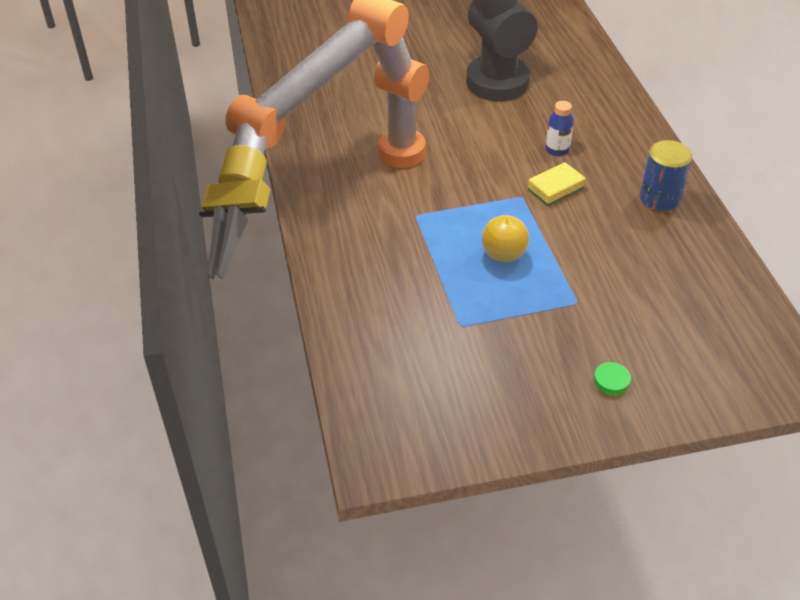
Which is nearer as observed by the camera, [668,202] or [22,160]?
[668,202]

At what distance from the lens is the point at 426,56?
2.124 m

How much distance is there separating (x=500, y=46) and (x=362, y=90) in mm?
307

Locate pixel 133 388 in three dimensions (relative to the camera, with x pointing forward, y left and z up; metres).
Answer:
(2.314, 0.630, -0.209)

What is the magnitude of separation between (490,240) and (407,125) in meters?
0.312

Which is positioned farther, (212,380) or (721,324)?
(212,380)

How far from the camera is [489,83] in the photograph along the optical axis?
1991 mm

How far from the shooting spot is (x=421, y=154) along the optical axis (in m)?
1.855

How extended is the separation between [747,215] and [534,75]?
0.979 metres

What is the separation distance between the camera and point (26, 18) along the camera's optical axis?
3.464 m

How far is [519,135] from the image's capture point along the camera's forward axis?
1.929 meters

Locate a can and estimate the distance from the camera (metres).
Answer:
(665, 175), 1.708 metres

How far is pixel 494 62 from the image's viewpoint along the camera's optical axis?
1972 millimetres

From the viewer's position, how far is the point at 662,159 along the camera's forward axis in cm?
170.0

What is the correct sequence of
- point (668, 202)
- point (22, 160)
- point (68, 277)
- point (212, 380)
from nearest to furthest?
1. point (668, 202)
2. point (212, 380)
3. point (68, 277)
4. point (22, 160)

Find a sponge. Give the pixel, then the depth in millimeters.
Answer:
[556,184], 1784 millimeters

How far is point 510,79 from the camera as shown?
2001 millimetres

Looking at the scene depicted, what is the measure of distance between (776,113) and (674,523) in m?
1.571

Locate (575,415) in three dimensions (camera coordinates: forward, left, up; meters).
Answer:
(1.457, -0.261, -0.172)
